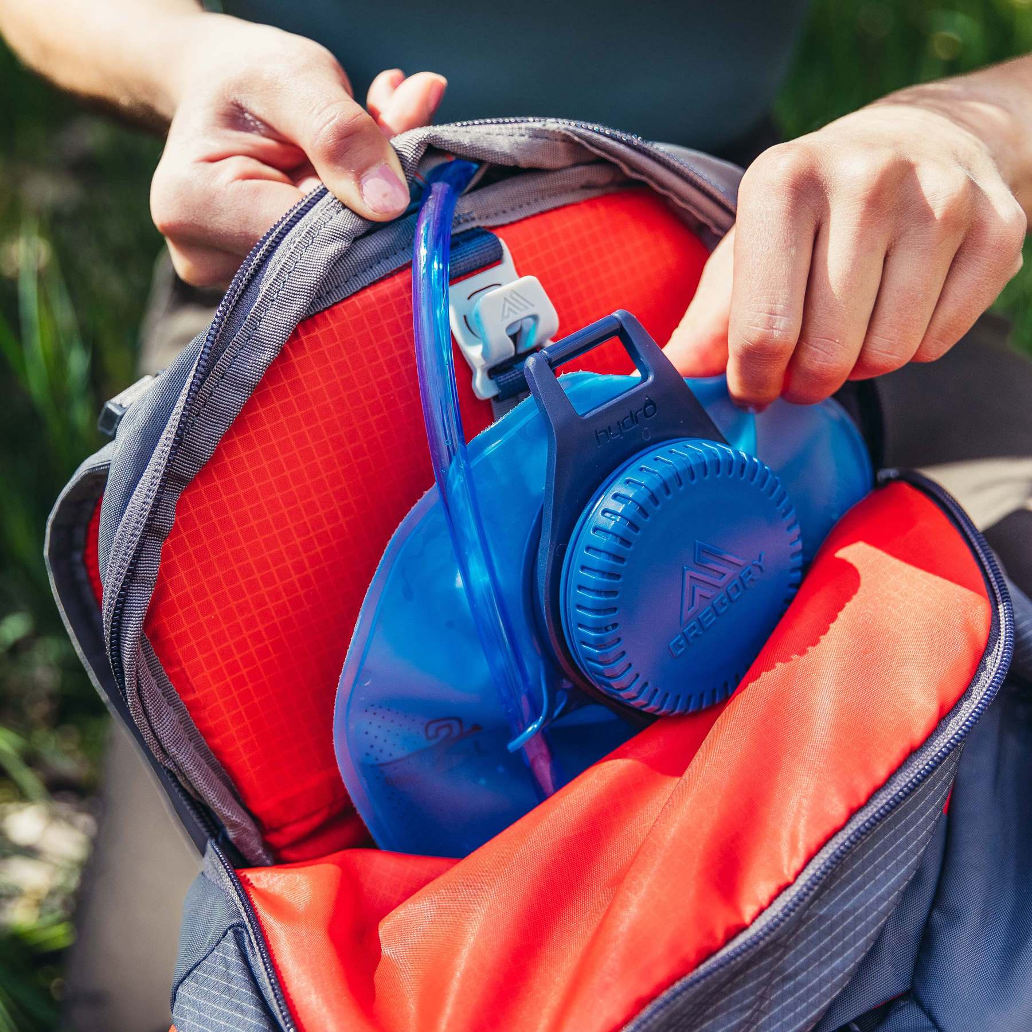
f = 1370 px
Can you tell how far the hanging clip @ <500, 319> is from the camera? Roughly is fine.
About 48 cm from the camera.
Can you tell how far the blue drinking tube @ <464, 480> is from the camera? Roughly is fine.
About 46 cm from the camera.
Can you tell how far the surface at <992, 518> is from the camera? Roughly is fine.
About 55 cm from the camera.
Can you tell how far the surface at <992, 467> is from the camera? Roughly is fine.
About 57 cm from the camera.
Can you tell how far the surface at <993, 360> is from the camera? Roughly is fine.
About 60 cm from the camera.
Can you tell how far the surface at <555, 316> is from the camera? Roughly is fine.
About 49 cm from the camera.
